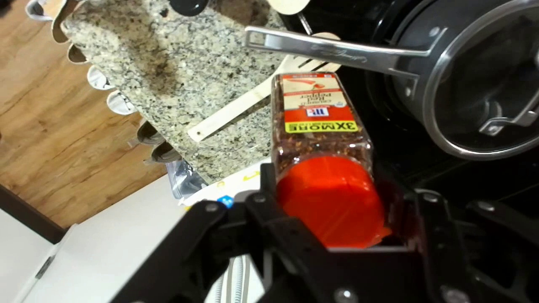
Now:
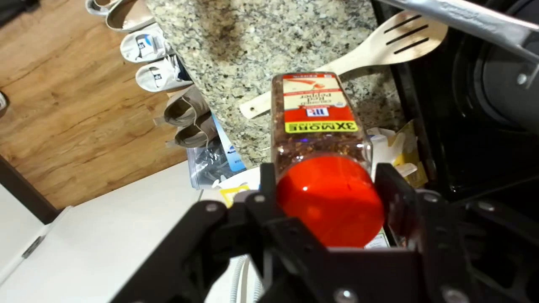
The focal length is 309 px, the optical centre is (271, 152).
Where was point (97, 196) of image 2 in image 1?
[99, 212]
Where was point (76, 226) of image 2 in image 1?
[82, 243]
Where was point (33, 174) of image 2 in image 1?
[36, 199]
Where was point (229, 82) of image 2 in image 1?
[174, 112]
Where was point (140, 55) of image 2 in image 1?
[106, 83]
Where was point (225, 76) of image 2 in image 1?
[169, 107]
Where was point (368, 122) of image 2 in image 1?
hidden
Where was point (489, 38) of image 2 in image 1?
[361, 66]
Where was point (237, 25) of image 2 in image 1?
[169, 63]
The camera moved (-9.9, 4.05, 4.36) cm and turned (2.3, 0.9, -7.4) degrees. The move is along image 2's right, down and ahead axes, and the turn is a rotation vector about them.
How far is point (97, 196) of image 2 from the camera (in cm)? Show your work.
Match in image 1: (99, 212)
Lens distortion: small
Without the rotation = (99, 212) rotated by (-2.3, -0.9, 7.4) degrees = (84, 202)
Disparity in x = 84 − 97 = -13 px
Pixels from centre = 84 − 271 = -187 px
Depth = (focal length × move right − pixels from centre × move ahead) / disparity = (309 × (-9.9) − (-187) × 4.36) / (-13) = (-3059.1 − (-815.32)) / (-13) = -2243.78 / (-13) = 172.6 cm
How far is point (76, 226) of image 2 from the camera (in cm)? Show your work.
Match in image 1: (82, 243)
Lens distortion: small
Without the rotation = (82, 243) rotated by (-2.3, -0.9, 7.4) degrees = (62, 231)
Disparity in x = 62 − 76 = -14 px
Pixels from centre = 62 − 271 = -209 px
Depth = (focal length × move right − pixels from centre × move ahead) / disparity = (309 × (-9.9) − (-209) × 4.36) / (-14) = (-3059.1 − (-911.24)) / (-14) = -2147.86 / (-14) = 153.4 cm
